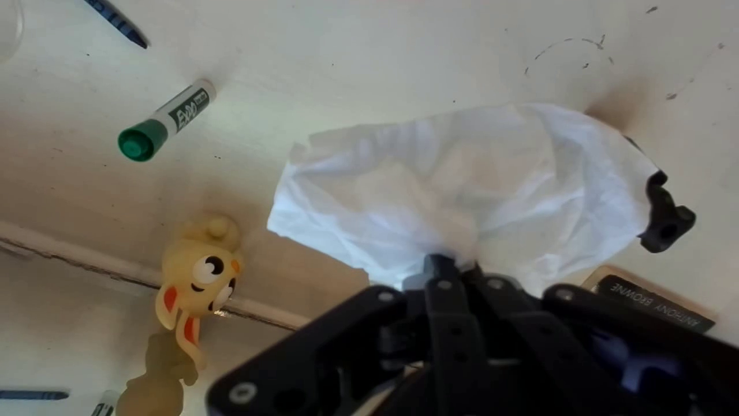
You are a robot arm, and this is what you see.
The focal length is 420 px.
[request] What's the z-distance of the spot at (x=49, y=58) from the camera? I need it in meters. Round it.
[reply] 0.31 m
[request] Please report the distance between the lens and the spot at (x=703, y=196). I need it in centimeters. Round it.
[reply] 41 cm
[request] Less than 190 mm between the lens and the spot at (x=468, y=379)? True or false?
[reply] true
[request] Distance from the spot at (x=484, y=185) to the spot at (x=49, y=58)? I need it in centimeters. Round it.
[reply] 34 cm
